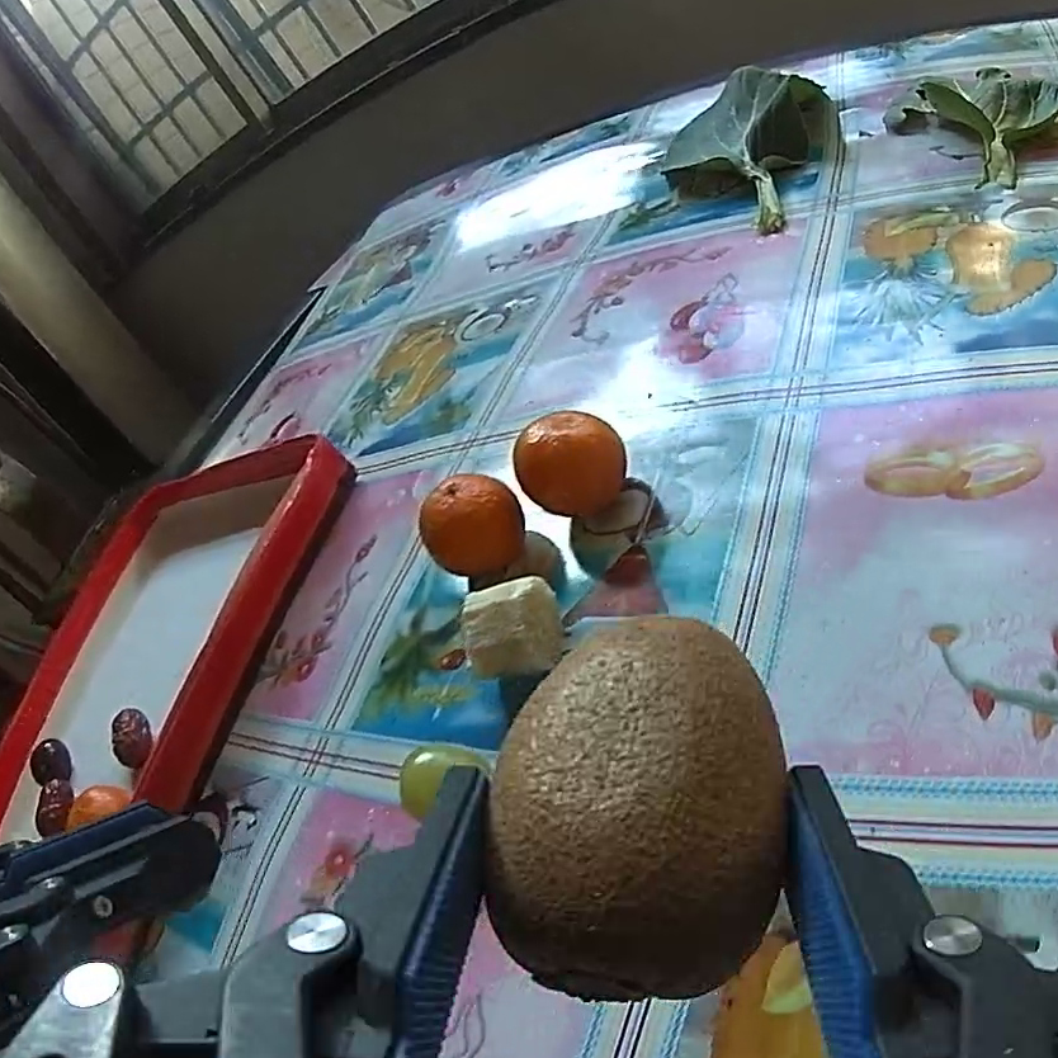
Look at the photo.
The real-world distance between the kiwi @ 634,875 and the small orange @ 563,457 is approximately 7 inches.
From the viewpoint of this photo, the kiwi is 4 inches away.
